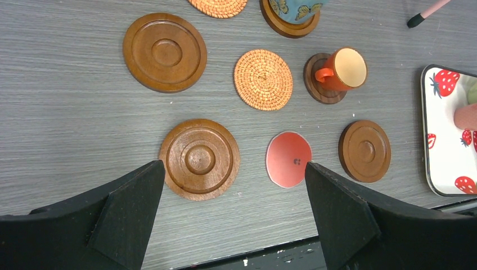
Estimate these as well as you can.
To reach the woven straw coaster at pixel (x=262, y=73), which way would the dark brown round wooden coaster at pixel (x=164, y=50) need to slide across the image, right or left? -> Right
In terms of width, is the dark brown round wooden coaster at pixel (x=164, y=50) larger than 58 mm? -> Yes
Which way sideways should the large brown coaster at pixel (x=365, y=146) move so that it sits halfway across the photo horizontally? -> Left
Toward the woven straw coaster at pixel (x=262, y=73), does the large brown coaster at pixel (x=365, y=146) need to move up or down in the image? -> Up
